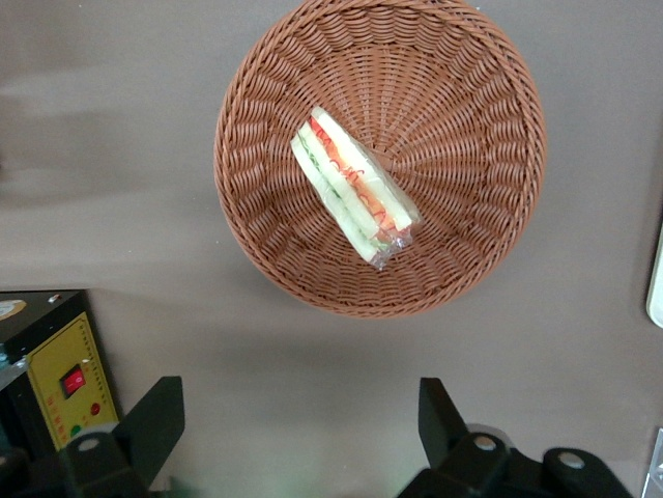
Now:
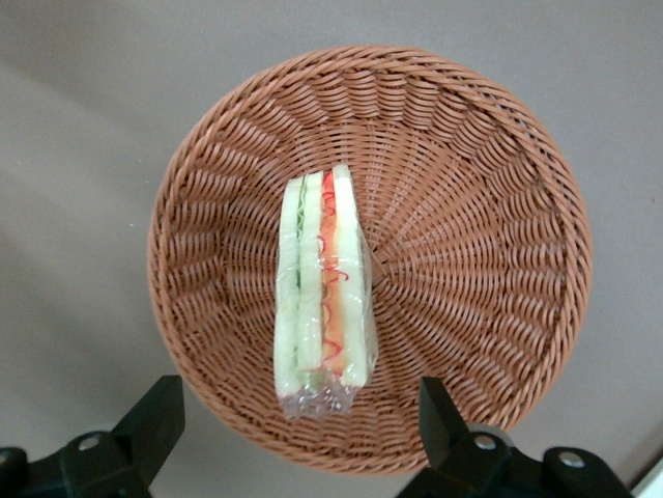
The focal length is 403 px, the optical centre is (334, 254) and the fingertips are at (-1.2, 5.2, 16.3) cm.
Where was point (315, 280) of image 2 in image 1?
[345, 186]
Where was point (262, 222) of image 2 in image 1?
[293, 181]
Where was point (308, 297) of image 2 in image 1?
[347, 197]
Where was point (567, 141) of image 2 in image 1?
out of view
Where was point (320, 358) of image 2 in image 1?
[376, 224]
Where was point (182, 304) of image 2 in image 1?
[281, 263]
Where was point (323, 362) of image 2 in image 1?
[380, 225]
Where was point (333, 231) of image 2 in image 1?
[337, 151]
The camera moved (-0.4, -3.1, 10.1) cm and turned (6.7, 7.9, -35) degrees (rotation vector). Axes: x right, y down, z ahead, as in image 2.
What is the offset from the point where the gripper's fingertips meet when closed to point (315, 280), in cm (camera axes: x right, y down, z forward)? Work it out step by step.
Match in image 1: (345, 186)
Lens distortion: small
Without the rotation = (345, 186) rotated by (-6.7, -7.9, 35) degrees = (316, 233)
Shift in y = 233 - 280 = -47 px
Pixels from centre = 233 - 254 = -21 px
Depth = (focal length × move down - pixels from centre × move ahead) / shift = (403 × (-3.1) - (-21) × 10.1) / (-47) = (-1249.3 - (-212.1)) / (-47) = -1037.2 / (-47) = 22.1 cm
Right of the camera = (x - centre x) × depth / focal length = (315 - 334) × 22.1 / 403 = -1.0 cm
Down from the camera = (y - centre y) × depth / focal length = (280 - 254) × 22.1 / 403 = 1.4 cm
From the fingertips = (right, down, depth) - fingertips = (-1.0, 1.4, 22.1) - (-1.2, 5.2, 16.3) = (0.2, -3.8, 5.8) cm
Between the fingers? no
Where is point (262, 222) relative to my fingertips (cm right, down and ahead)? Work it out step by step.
Match in image 1: (293, 181)
Lens distortion: small
Without the rotation = (293, 181) rotated by (-6.7, -7.9, 35) degrees = (276, 199)
Shift in y = 199 - 222 = -23 px
Pixels from centre = 199 - 254 = -55 px
Depth = (focal length × move down - pixels from centre × move ahead) / shift = (403 × (-3.1) - (-55) × 10.1) / (-23) = (-1249.3 - (-555.5)) / (-23) = -693.8 / (-23) = 30.2 cm
Right of the camera = (x - centre x) × depth / focal length = (262 - 334) × 30.2 / 403 = -5.4 cm
Down from the camera = (y - centre y) × depth / focal length = (222 - 254) × 30.2 / 403 = -2.4 cm
From the fingertips = (right, down, depth) - fingertips = (-5.4, -2.4, 30.2) - (-1.2, 5.2, 16.3) = (-4.2, -7.6, 13.9) cm
Between the fingers? no
